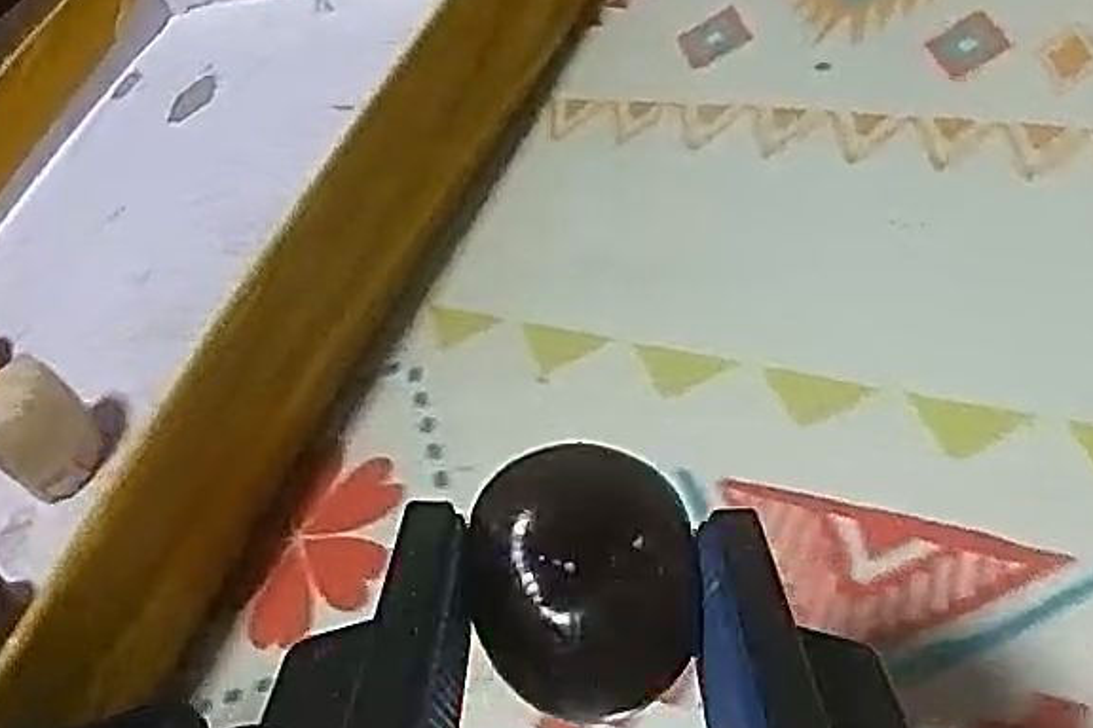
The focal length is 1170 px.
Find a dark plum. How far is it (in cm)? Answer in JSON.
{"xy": [587, 609], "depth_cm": 10.7}
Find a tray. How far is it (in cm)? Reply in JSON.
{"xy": [397, 145], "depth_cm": 27.5}
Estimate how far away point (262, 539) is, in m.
0.249
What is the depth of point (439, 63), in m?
0.285
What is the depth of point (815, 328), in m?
0.226
